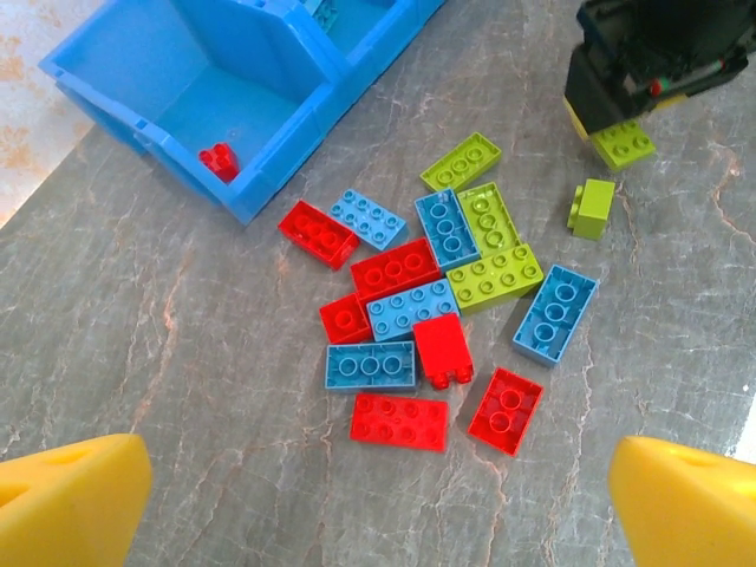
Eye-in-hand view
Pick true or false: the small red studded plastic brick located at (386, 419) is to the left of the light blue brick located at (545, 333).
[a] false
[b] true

b

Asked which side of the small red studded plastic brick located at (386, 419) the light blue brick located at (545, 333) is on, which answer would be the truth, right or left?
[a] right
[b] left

a

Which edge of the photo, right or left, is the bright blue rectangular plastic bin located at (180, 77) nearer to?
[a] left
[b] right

a

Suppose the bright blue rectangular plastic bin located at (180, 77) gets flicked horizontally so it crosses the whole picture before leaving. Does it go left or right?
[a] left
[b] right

b

